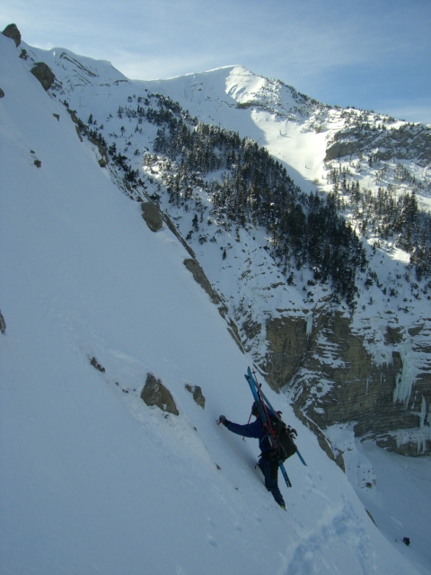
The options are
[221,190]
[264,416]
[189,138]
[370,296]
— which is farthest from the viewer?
[189,138]

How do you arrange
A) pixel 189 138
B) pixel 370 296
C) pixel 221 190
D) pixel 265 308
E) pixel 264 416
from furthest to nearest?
1. pixel 189 138
2. pixel 221 190
3. pixel 370 296
4. pixel 265 308
5. pixel 264 416

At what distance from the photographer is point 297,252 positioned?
150 feet

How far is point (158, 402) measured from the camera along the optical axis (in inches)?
277

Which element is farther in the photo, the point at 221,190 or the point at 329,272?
the point at 221,190

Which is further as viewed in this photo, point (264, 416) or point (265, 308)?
point (265, 308)

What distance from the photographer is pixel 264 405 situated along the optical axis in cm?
835

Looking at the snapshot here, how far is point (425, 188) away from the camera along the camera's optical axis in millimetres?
78625

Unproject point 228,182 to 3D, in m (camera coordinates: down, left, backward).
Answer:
(-17.17, -2.14, -54.03)

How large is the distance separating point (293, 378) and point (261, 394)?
94.3ft

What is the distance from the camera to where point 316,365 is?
1449 inches

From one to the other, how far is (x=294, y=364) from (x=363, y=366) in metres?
8.51

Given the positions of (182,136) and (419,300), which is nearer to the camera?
(419,300)

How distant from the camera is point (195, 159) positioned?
60.9 m

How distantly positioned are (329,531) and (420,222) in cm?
7026

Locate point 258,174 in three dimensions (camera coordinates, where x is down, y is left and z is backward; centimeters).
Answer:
(-2046, -774, -5975)

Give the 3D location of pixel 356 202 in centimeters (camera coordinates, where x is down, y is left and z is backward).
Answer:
(-1843, -3053, -7150)

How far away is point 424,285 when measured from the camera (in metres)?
45.9

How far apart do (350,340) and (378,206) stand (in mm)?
40960

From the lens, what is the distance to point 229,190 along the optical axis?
5059 centimetres

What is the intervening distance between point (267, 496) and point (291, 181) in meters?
74.2

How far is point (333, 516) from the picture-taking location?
9625mm

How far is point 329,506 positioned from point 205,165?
5912cm
